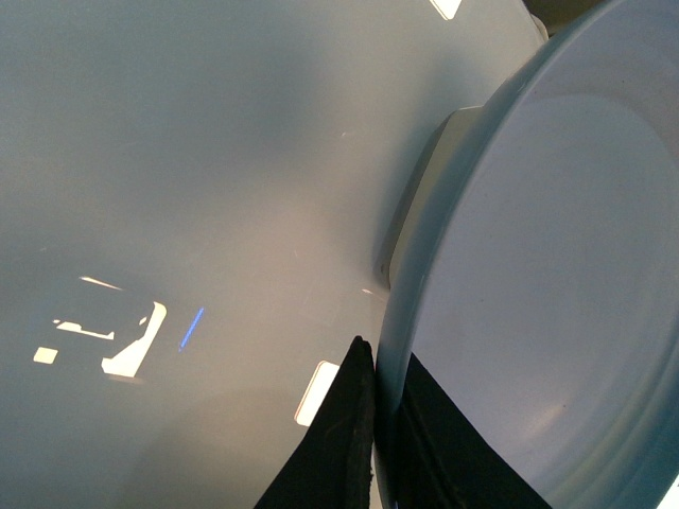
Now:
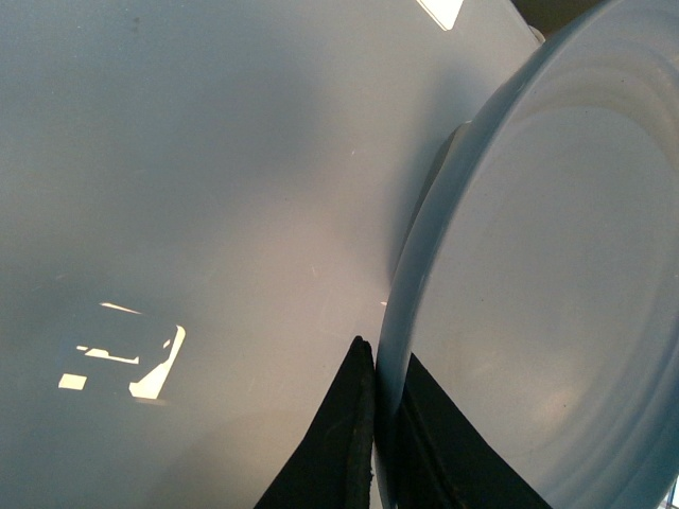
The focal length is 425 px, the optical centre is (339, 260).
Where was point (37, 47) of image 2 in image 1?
out of view
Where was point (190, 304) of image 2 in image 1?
[170, 282]
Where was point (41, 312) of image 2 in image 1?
[12, 282]
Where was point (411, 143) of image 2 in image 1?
[404, 129]
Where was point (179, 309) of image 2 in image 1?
[161, 286]
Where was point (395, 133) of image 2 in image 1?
[388, 118]
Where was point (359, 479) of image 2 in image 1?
on the gripper
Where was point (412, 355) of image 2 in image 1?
on the gripper
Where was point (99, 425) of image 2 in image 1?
[70, 401]
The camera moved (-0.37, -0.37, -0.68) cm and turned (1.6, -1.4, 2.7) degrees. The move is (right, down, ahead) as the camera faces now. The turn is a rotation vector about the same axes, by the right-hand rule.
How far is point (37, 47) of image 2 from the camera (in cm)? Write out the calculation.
Match in image 1: out of view, so can't triangulate
Depth ≈ 29.1 cm
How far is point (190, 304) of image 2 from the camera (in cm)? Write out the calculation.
Match in image 1: (170, 282)
Lens distortion: small
With the camera's turn undone = (170, 282) rotated by (-1.6, 1.4, -2.7) degrees = (183, 301)
Disparity in x = 183 − 190 = -7 px, too small to triangulate
Depth ≈ 37.1 cm
